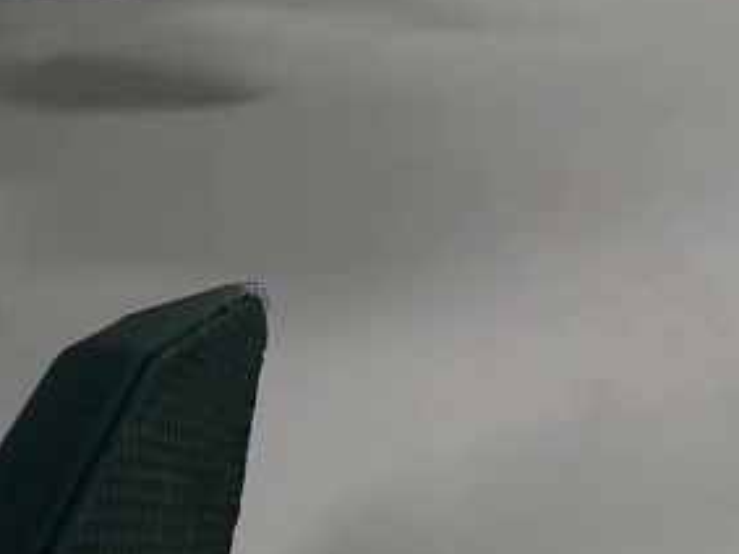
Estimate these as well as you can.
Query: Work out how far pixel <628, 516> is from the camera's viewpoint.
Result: ~16.2 cm
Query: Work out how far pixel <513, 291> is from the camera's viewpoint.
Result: ~19.6 cm
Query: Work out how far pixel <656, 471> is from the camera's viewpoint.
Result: ~16.8 cm
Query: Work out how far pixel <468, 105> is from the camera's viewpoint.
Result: ~23.1 cm
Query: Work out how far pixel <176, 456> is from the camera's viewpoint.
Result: ~8.1 cm
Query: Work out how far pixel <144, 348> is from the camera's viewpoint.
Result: ~8.1 cm
